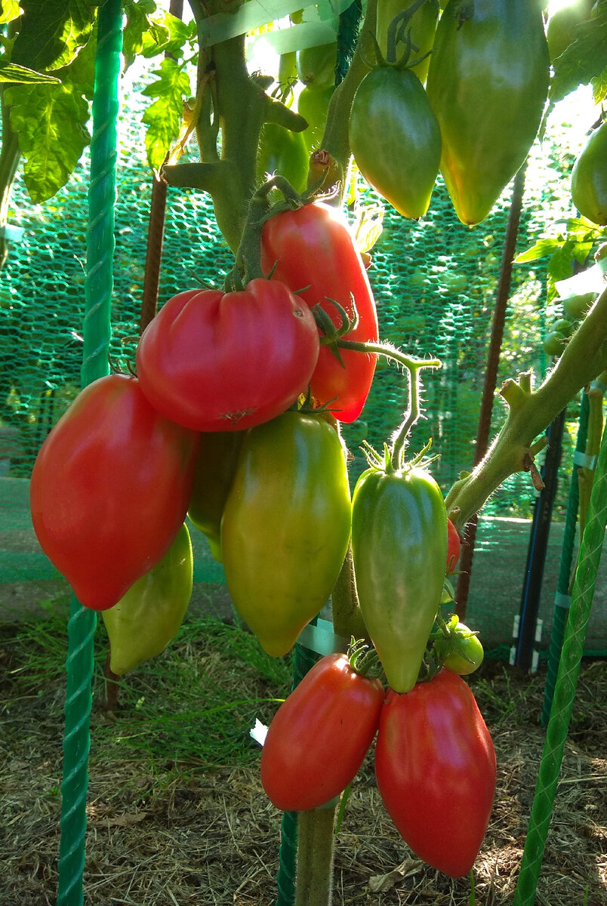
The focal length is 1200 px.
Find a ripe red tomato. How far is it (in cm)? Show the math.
Location: (109, 488)
Opposite edges: (90, 606), (130, 377)
Span in pixels = √((130 - 90)² + (606 - 377)²) = 232 px
True span ≈ 10.1 cm
Distance from the camera = focal length × true span / span in pixels = 1200 × 10.1 / 232 = 52.2 cm
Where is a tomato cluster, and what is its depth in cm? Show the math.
Location: (219, 443)
Opposite edges: (114, 646), (346, 226)
Span in pixels = √((346 - 114)² + (646 - 226)²) = 480 px
True span ≈ 21.3 cm
Distance from the camera = focal length × true span / span in pixels = 1200 × 21.3 / 480 = 53.2 cm
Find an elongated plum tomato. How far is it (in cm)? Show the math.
Location: (285, 525)
Opposite edges: (271, 654), (300, 413)
Span in pixels = √((300 - 271)² + (654 - 413)²) = 243 px
True span ≈ 10.9 cm
Distance from the camera = focal length × true span / span in pixels = 1200 × 10.9 / 243 = 53.8 cm
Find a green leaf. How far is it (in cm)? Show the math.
Location: (164, 109)
Opposite edges: (154, 168), (174, 60)
Span in pixels = √((174 - 154)² + (168 - 60)²) = 110 px
True span ≈ 7.2 cm
Distance from the camera = focal length × true span / span in pixels = 1200 × 7.2 / 110 = 78.5 cm
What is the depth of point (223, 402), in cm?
49.3
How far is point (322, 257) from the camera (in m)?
0.548
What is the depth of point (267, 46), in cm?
61.7
